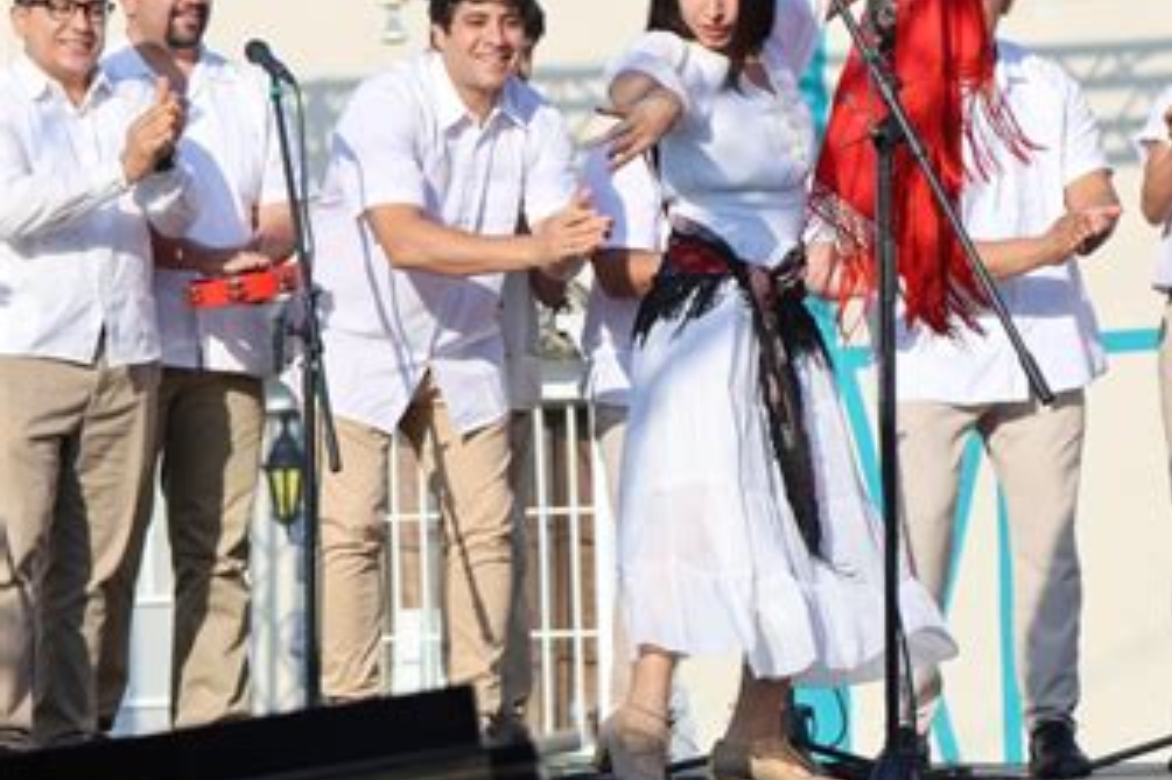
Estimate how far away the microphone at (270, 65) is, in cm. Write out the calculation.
Edges: (249, 39), (295, 92)
Real size across the line of sight ≈ 15.3 cm
Size in pixels = √((295 − 249)² + (92 − 39)²) = 70 px
Focal length ≈ 5690 px
Depth = focal length × real size / size in pixels = 5690 × 15.3 / 70 = 1243.7 cm
